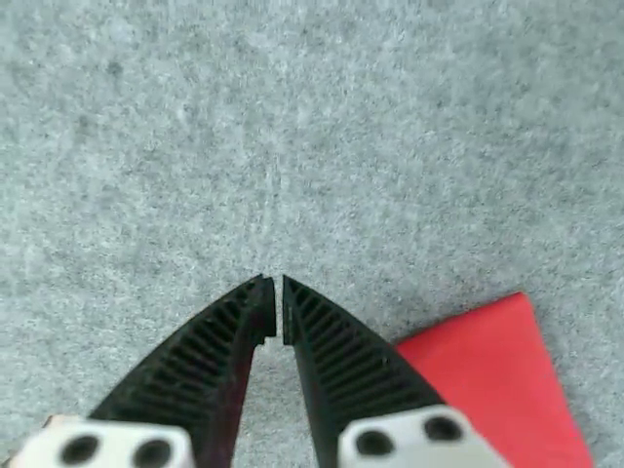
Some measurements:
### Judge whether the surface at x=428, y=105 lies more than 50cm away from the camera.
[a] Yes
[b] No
[b]

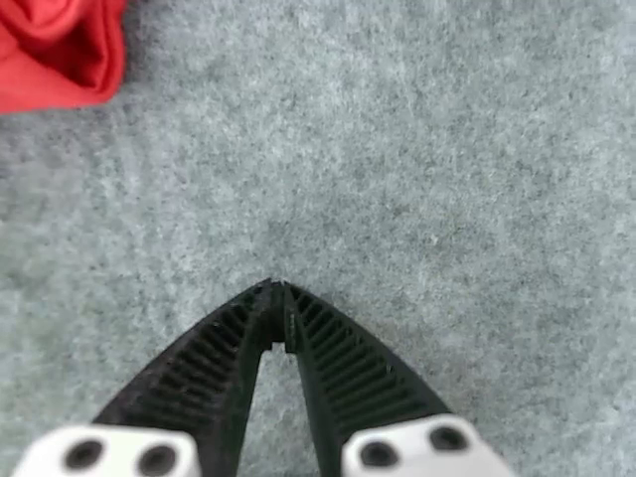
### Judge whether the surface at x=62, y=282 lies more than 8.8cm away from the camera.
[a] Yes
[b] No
[a]

